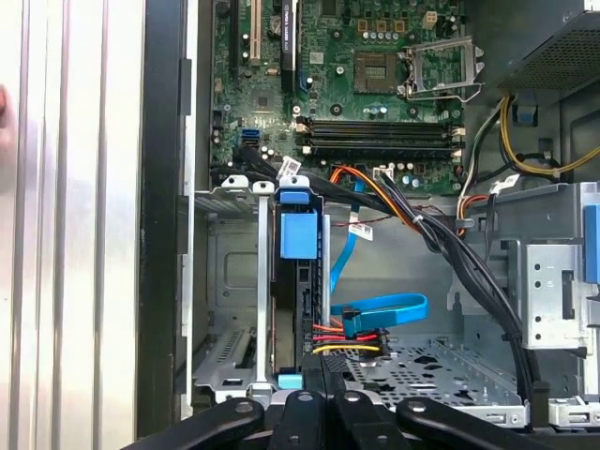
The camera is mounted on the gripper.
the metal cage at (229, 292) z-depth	364 millimeters
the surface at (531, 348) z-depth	212 millimeters
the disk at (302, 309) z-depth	218 millimeters
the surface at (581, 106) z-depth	350 millimeters
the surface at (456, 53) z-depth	363 millimeters
